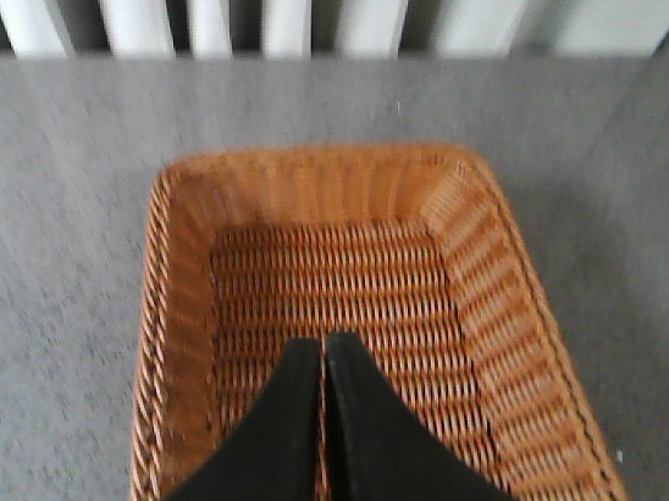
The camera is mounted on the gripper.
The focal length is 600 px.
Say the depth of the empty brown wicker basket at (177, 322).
The empty brown wicker basket at (177, 322) appears at a camera distance of 371 mm.
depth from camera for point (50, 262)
The camera sees point (50, 262) at a depth of 445 mm.
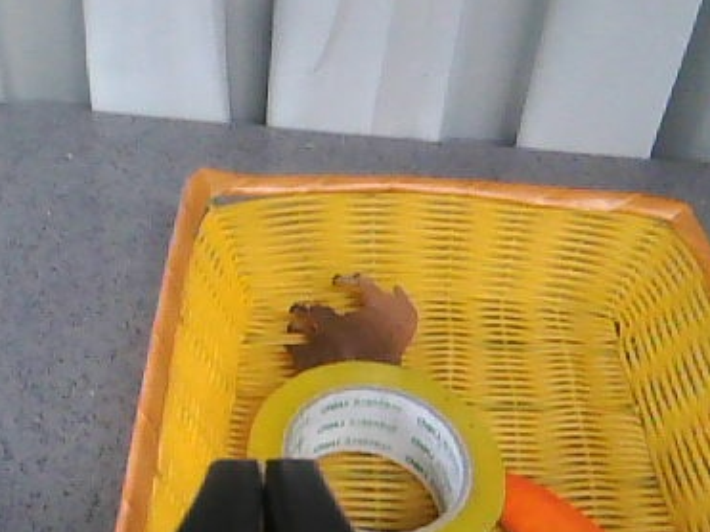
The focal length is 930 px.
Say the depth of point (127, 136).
Point (127, 136) appears at a camera distance of 676 mm.
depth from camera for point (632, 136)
The camera sees point (632, 136) at a depth of 657 mm.
